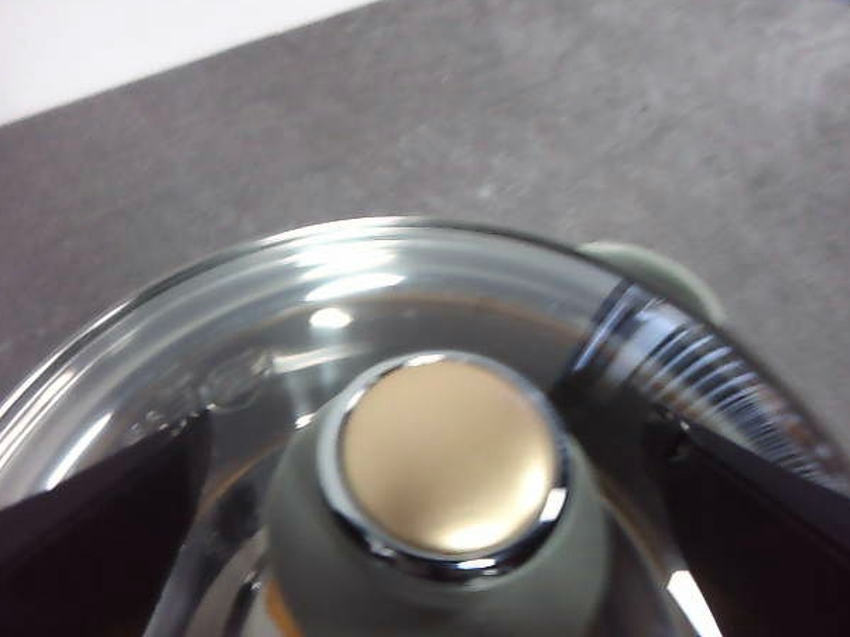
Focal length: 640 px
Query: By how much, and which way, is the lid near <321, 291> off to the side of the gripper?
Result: Left: 3.8 cm
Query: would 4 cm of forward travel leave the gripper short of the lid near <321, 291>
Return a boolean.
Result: True
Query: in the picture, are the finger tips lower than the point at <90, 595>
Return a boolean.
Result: False
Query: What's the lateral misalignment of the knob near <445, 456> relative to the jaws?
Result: Right: 0.3 cm
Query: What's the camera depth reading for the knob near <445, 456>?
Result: 11.9 cm
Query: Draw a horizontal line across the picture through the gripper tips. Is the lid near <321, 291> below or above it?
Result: Above
